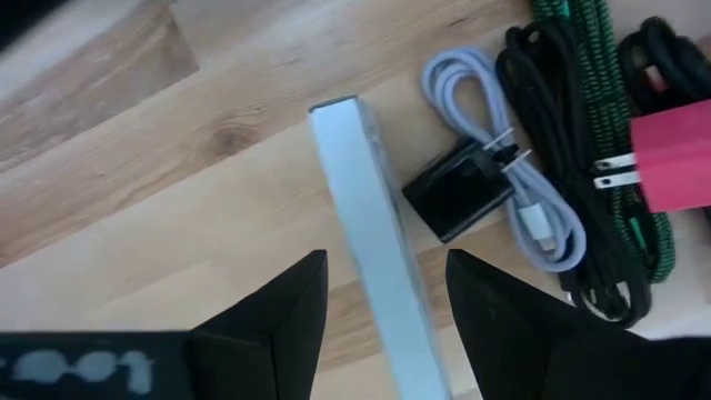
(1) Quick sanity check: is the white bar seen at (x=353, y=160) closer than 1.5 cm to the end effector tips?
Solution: Nope.
